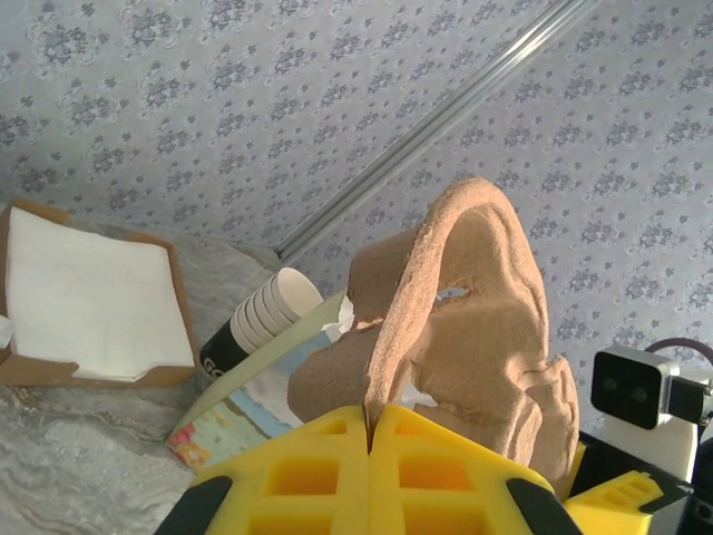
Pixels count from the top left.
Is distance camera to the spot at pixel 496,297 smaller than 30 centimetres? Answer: yes
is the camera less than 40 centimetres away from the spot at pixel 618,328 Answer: no
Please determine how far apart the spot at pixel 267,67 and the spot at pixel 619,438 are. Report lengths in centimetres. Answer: 58.3 centimetres
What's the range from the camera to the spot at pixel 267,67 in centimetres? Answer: 59.9 centimetres
